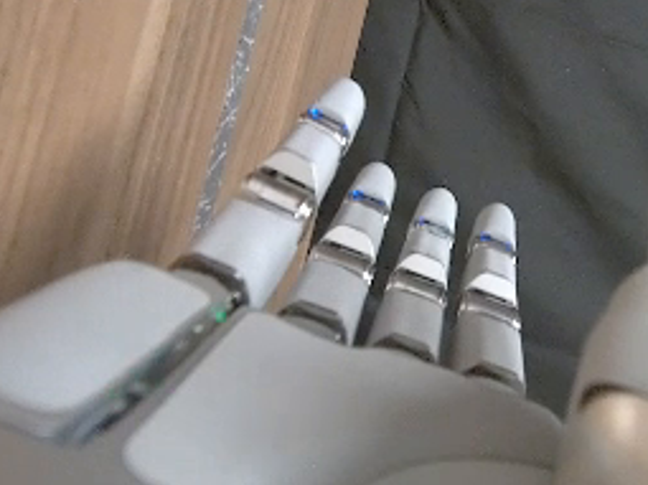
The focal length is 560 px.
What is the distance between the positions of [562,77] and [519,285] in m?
0.195

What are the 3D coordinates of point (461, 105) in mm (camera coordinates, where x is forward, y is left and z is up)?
(523, -134, 123)

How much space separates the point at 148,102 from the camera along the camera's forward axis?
216mm

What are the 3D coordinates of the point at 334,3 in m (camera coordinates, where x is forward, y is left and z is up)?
(0.412, -0.011, 0.160)

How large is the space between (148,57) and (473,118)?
1.239 ft

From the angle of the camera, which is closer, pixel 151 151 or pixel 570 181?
pixel 151 151

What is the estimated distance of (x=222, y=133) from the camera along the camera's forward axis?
0.930ft

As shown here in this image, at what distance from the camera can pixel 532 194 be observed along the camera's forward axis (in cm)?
51.6

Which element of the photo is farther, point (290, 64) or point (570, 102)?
point (570, 102)

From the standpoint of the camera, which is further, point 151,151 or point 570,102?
point 570,102

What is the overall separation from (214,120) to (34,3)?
0.118 meters

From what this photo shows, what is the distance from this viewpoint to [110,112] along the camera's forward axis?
0.197 m

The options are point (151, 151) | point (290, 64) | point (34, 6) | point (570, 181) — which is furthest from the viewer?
point (570, 181)

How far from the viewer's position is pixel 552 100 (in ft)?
1.687

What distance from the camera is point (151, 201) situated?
0.774 ft

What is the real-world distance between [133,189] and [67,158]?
4.0cm

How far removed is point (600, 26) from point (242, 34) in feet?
1.329

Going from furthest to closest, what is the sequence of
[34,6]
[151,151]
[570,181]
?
[570,181], [151,151], [34,6]

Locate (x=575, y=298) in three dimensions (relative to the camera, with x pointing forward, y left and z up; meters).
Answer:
(0.507, -0.243, -0.050)

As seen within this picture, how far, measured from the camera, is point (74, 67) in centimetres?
17.6

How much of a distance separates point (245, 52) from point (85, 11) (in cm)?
11.5

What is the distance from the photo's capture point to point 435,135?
0.524m

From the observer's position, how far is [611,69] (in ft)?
1.671
